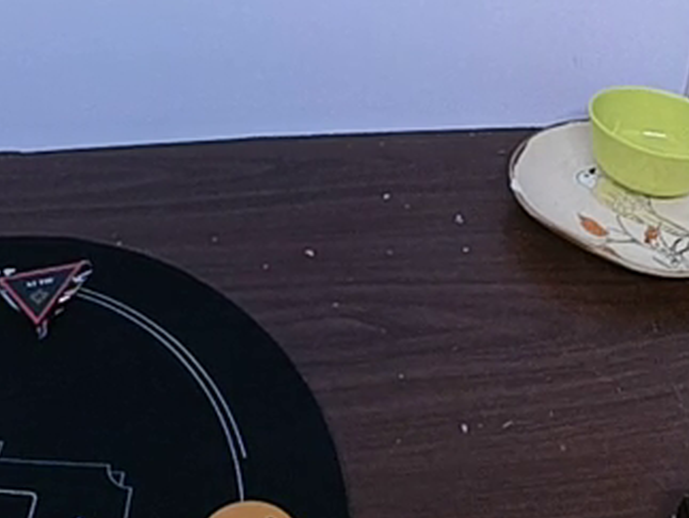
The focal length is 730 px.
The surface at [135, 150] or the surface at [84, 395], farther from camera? The surface at [135, 150].
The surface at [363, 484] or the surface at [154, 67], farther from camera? The surface at [154, 67].
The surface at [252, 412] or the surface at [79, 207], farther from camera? The surface at [79, 207].
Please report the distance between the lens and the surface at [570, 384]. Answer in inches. 15.6 in.
